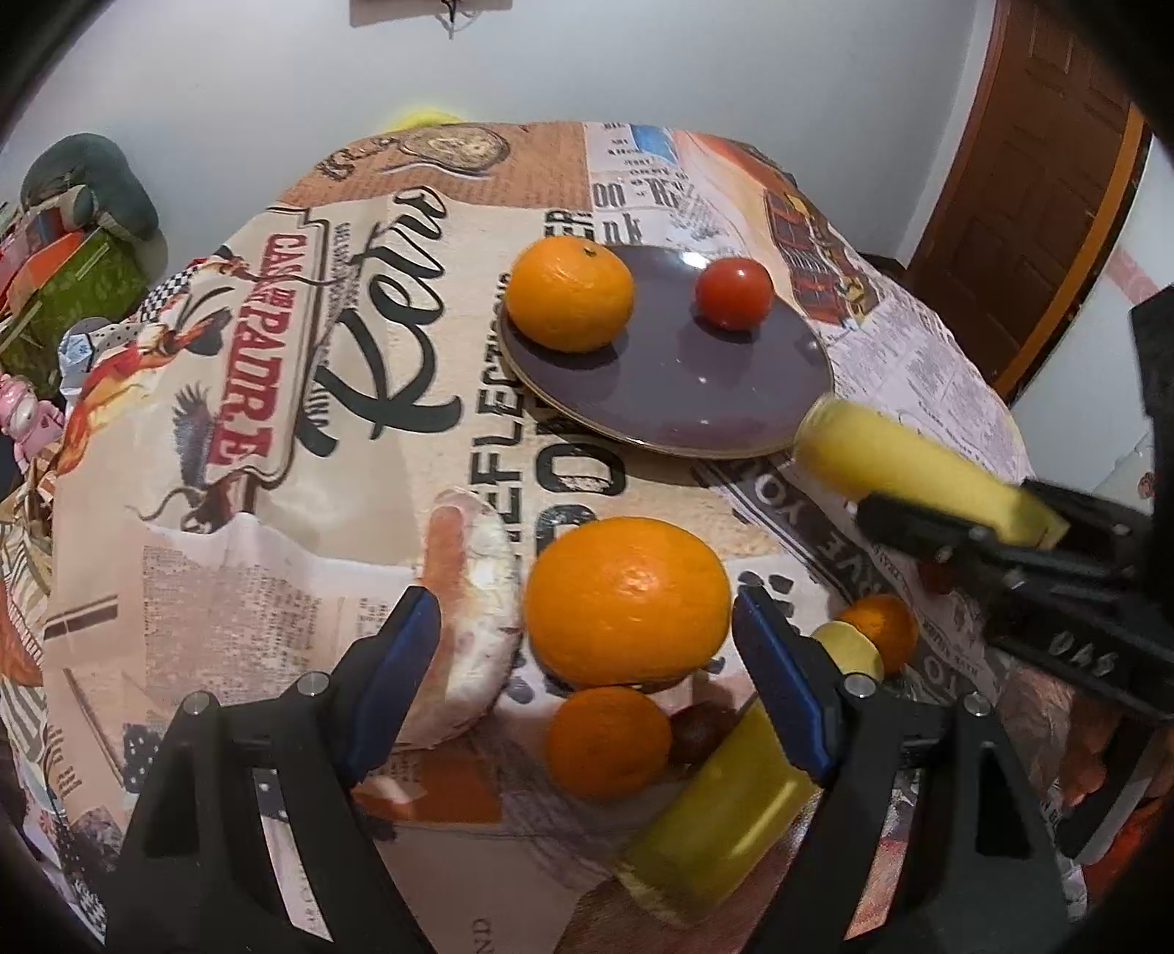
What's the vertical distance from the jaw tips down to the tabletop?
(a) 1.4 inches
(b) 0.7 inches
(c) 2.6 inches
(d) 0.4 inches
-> a
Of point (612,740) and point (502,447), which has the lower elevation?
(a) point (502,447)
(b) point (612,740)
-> a
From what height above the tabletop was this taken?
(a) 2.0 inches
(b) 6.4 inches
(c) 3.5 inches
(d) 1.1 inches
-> b
